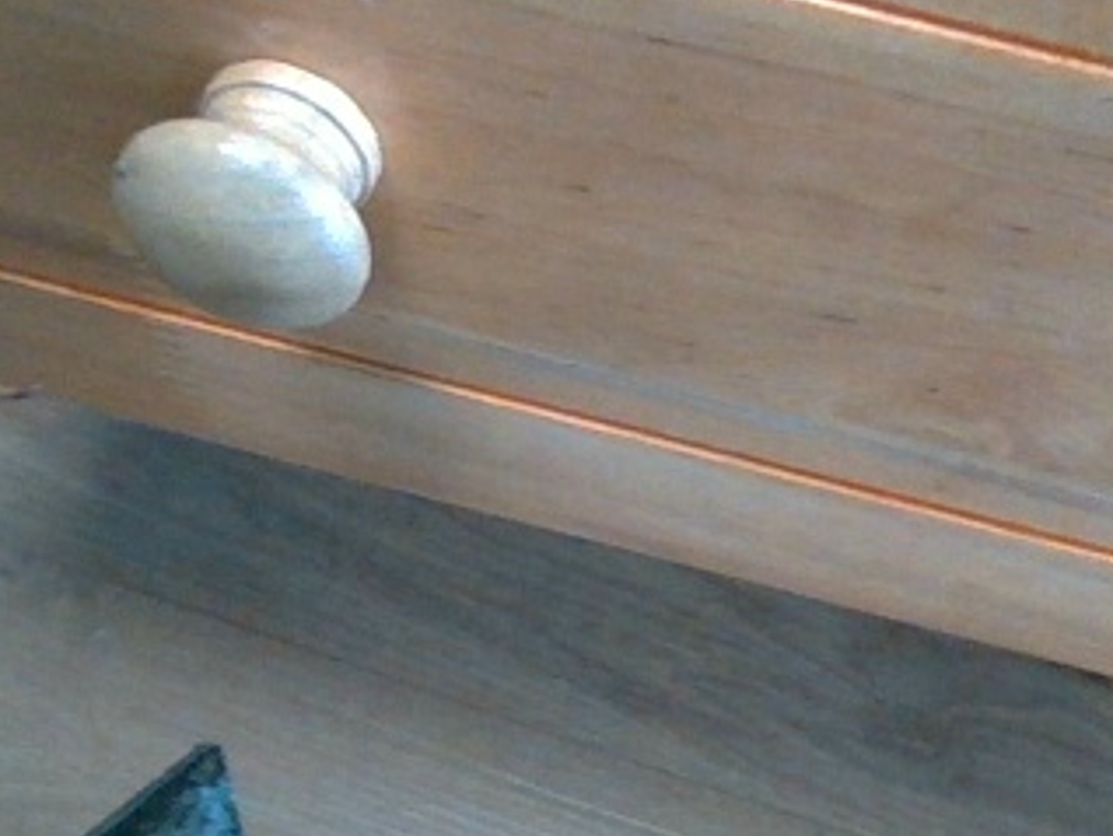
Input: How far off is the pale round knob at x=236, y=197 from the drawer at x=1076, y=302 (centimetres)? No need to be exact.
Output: About 8 centimetres, straight-line.
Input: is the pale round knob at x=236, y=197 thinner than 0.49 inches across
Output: Nope
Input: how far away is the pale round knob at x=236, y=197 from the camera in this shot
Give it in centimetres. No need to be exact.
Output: 13 centimetres from the camera.
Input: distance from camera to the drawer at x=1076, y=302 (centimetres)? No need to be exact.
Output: It's about 14 centimetres away.
